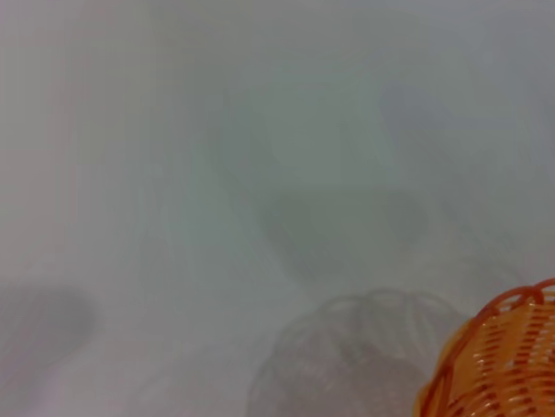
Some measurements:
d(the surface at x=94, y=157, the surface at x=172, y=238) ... 0.056 metres.
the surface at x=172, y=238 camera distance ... 0.278 metres.
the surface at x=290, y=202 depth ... 0.318 metres.
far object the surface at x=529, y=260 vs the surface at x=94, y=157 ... The surface at x=529, y=260.
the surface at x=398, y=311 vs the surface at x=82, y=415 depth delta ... 0.090 metres.
